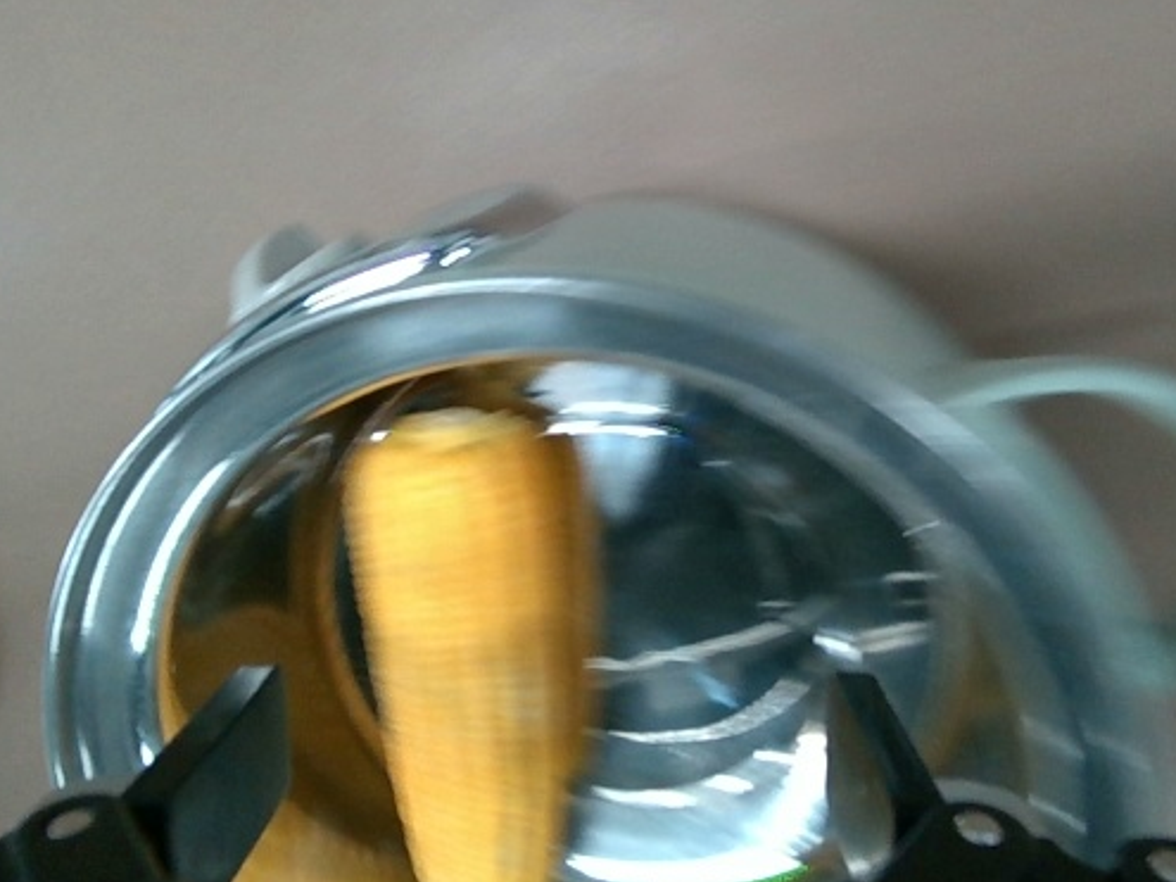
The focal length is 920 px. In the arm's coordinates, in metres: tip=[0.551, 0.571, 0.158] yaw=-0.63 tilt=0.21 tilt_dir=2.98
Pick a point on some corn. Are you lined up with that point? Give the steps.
Corn: at (469, 528)
Going straight down, the gripper lands at: (645, 507)
Gap right in the image ≈ -0.031 m
Gap up in the image ≈ 0.013 m (measured in the arm's xy plane; from this camera angle, the point appears below the landing spot)
Image right, in the arm's axes = (cos(yaw), sin(yaw)) = (cos(-0.63), sin(-0.63)) = (0.808, -0.589)
Image up, in the arm's axes = (-sin(yaw), cos(yaw)) = (0.589, 0.808)
Move = gap right * image right + gap up * image up = -0.031 * (0.808, -0.589) + 0.013 * (0.589, 0.808) = (-0.017, 0.029) m
New position = tip + move = (0.551, 0.571) + (-0.017, 0.029) = (0.534, 0.600) m
Length of the move = sqrt((-0.017)^2 + 0.029^2) = 0.034 m
Lined up (within 0.02 m)? 0.034 >= 0.02, so no
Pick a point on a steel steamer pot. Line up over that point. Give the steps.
Steel steamer pot: at (892, 464)
Going straight down, the gripper lands at: (645, 507)
Gap right in the image ≈ 0.058 m
Gap up in the image ≈ 0.038 m
Image right, in the arm's axes = (cos(yaw), sin(yaw)) = (cos(-0.63), sin(-0.63)) = (0.808, -0.589)
Image up, in the arm's axes = (-sin(yaw), cos(yaw)) = (0.589, 0.808)
Move = gap right * image right + gap up * image up = 0.058 * (0.808, -0.589) + 0.038 * (0.589, 0.808) = (0.069, -0.003) m
New position = tip + move = (0.551, 0.571) + (0.069, -0.003) = (0.620, 0.568) m
Length of the move = sqrt(0.069^2 + (-0.003)^2) = 0.069 m
Already lined up (within 0.02 m)? 0.069 >= 0.02, so no
